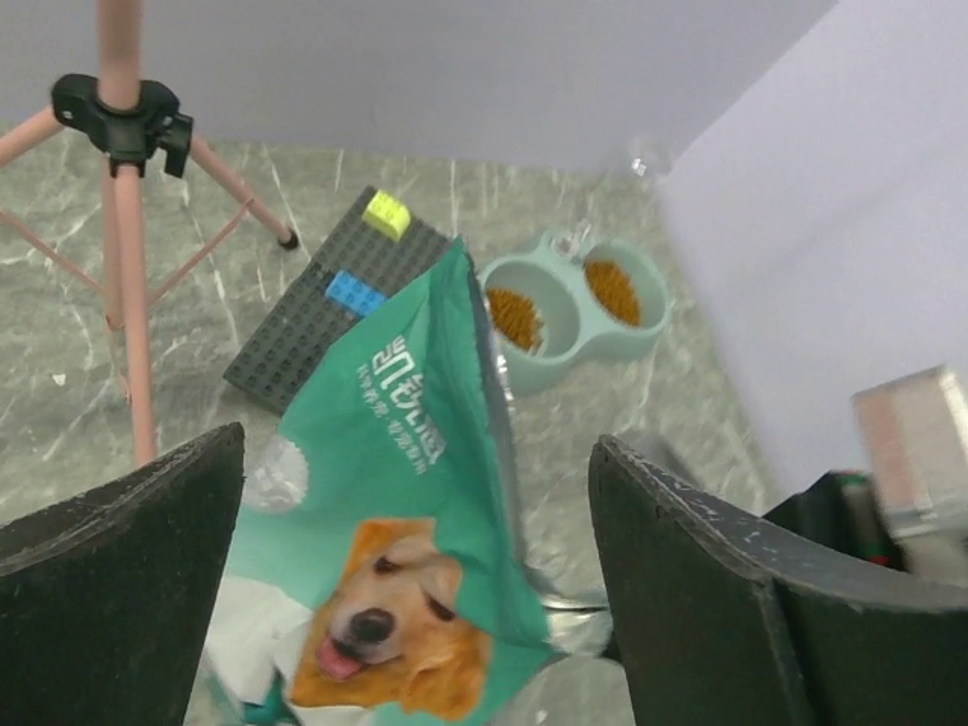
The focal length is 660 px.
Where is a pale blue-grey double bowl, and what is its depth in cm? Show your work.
Position in the image: (540, 273)
Endpoints: (552, 230), (595, 359)
Size in the image = √((595 - 552)² + (359 - 230)²) = 136 px
Real size ≈ 15.9 cm
Distance = focal length · real size / size in the image = 660 · 15.9 / 136 = 77.2 cm
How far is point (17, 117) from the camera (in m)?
0.612
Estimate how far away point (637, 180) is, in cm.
99.0
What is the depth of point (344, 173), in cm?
75.3
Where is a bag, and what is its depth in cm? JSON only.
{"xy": [375, 666], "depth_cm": 30.9}
